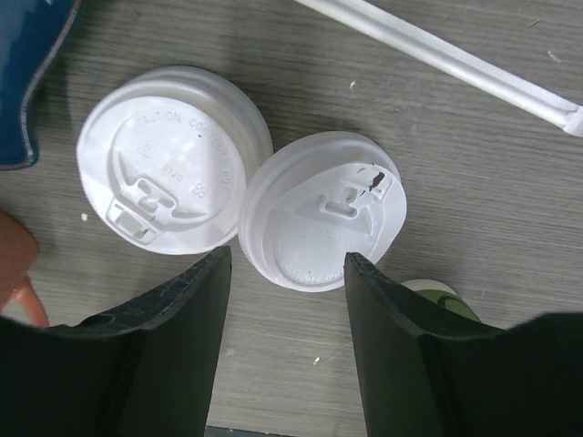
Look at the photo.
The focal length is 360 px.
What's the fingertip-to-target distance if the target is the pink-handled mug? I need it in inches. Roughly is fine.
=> 7 inches
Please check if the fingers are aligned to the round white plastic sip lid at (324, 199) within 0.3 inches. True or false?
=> False
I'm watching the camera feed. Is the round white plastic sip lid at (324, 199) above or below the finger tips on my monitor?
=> Above
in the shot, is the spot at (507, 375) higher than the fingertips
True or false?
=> False
